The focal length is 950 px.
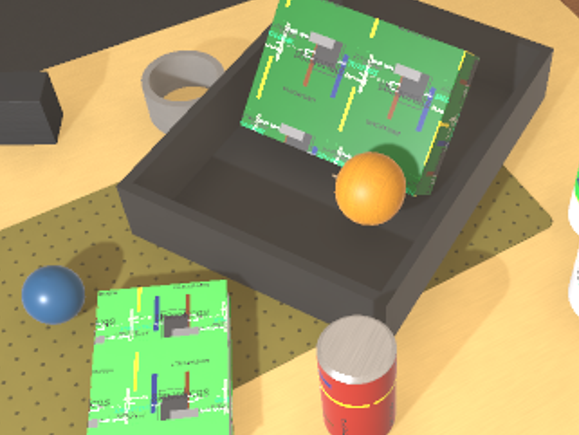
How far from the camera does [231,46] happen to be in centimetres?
120.2

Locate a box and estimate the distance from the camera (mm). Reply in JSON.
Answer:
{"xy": [358, 87], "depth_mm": 989}

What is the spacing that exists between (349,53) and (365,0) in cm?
18.4

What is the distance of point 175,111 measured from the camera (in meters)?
1.075

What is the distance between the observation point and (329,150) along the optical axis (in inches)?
39.62

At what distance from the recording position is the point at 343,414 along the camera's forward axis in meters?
0.796

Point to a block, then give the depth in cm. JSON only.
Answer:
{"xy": [20, 109], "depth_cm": 107.2}

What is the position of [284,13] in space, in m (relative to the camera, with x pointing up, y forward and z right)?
(0.214, 1.022, -0.004)

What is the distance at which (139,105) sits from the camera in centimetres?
114.4

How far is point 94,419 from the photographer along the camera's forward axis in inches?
33.48

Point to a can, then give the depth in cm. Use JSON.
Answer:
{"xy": [358, 379], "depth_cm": 75.0}

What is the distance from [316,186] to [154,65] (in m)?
0.238

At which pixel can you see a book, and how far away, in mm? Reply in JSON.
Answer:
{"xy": [161, 378], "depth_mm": 871}

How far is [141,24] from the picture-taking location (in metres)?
2.529

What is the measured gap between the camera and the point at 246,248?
909 millimetres

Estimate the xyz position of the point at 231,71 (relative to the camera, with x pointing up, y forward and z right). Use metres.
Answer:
(0.158, 1.058, -0.061)
